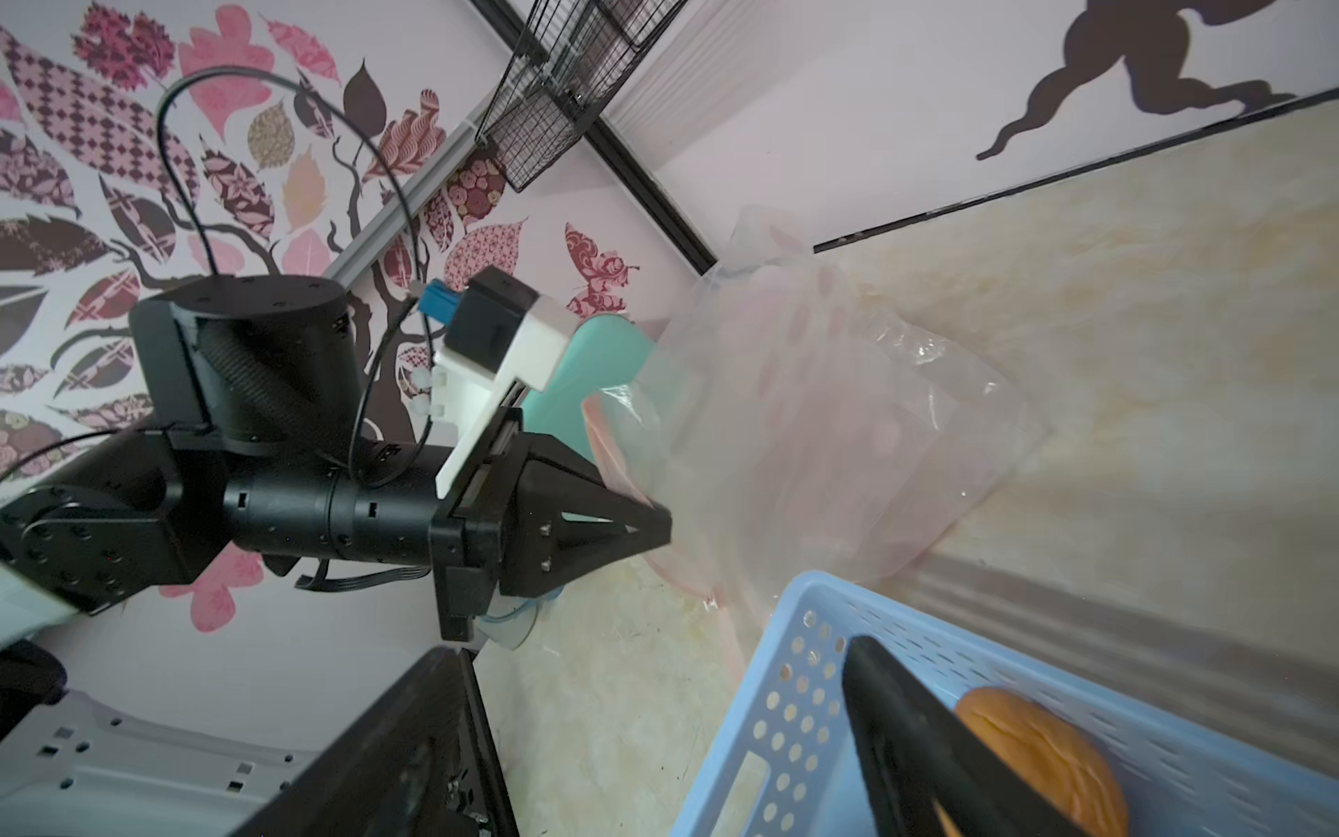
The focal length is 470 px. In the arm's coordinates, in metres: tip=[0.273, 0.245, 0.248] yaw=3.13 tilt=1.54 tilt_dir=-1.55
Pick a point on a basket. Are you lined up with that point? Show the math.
Basket: at (1201, 786)
Where the gripper would land if lowered straight down: below the image
Gap right in the image ≈ 0.075 m
Gap up in the image ≈ 0.023 m
Image right, in the arm's axes = (cos(yaw), sin(yaw)) = (cos(3.13), sin(3.13)) = (-1.000, 0.012)
Image up, in the arm's axes = (-sin(yaw), cos(yaw)) = (-0.012, -1.000)
Move = gap right × image right + gap up × image up = 0.075 × (-1.000, 0.012) + 0.023 × (-0.012, -1.000) = (-0.075, -0.022) m
Goal = tip + move = (0.273, 0.245) + (-0.075, -0.022) = (0.198, 0.223) m
Length of the move = √((-0.075)² + (-0.022)²) = 0.078 m
Lined up (within 0.02 m)? 0.078 ≥ 0.02, so no
